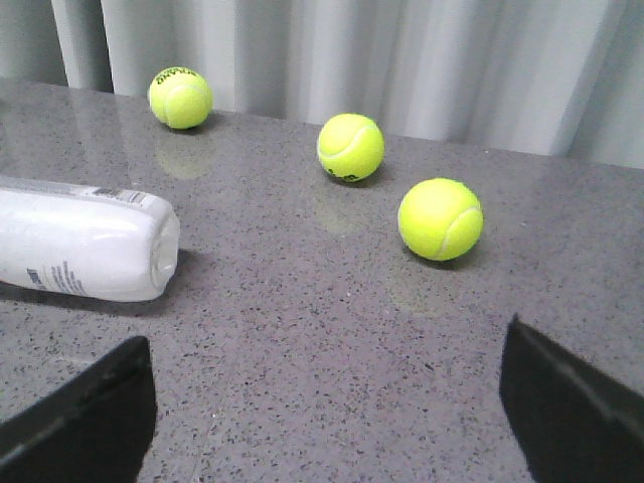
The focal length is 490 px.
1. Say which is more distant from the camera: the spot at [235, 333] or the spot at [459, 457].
The spot at [235, 333]
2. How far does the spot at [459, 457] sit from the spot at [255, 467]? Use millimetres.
Roughly 111 millimeters
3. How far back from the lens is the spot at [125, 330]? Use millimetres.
Roughly 325 millimeters
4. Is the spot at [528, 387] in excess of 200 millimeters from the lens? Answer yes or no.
No
